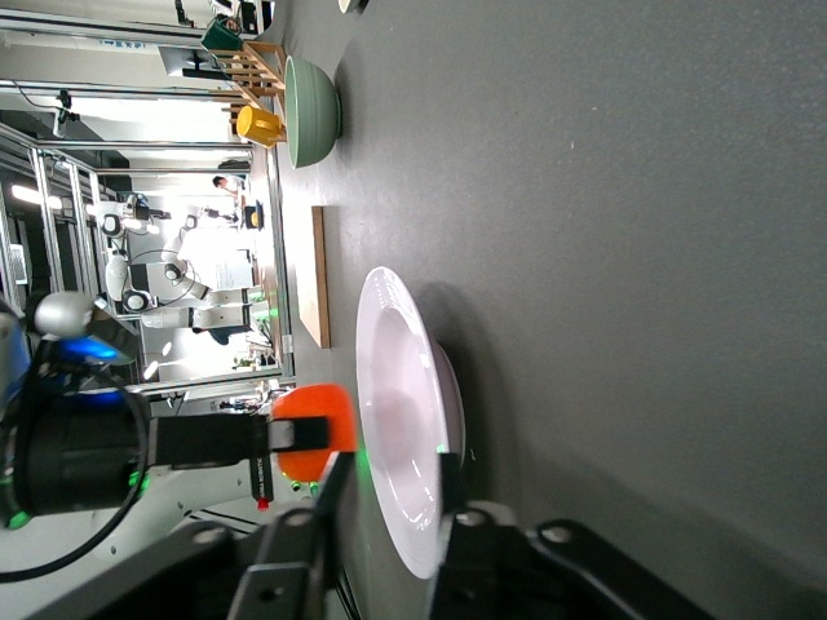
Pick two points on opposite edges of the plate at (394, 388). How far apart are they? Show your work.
True size ≈ 19.0 cm
Edges: (398, 277), (427, 578)
Size in pixels = √((427 − 398)² + (578 − 277)²) = 302 px
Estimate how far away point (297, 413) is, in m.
0.37
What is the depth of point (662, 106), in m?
0.16
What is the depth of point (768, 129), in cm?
12.8
